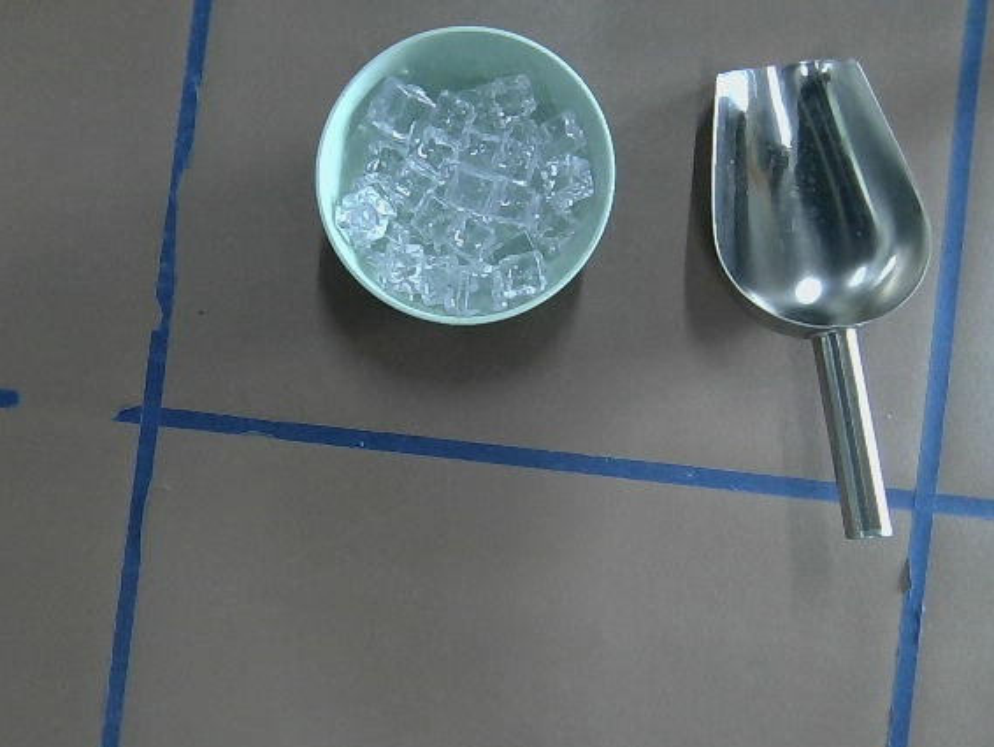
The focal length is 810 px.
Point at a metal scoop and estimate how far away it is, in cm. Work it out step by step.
Pixel: (821, 220)
Opposite edges: (765, 319), (928, 258)
Apparent span = √((928 − 765)² + (319 − 258)²) = 174 px
Actual span ≈ 7.9 cm
Depth = focal length × actual span ÷ apparent span = 810 × 7.9 ÷ 174 = 36.8 cm
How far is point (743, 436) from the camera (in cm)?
41.6
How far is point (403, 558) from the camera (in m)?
0.42
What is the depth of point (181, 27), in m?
0.43
